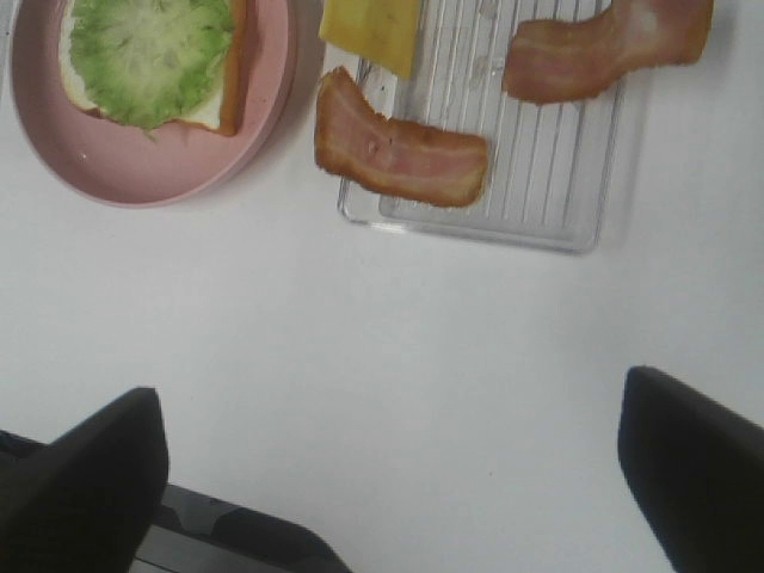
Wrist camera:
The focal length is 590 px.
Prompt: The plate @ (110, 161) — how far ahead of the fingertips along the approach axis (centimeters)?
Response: Approximately 30.8 centimeters

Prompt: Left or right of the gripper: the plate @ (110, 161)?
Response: Left

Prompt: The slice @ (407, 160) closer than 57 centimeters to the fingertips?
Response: Yes

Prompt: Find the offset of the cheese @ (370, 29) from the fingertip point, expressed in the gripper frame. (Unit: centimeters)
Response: 0.1 centimeters left, 7.5 centimeters up, 22.8 centimeters forward

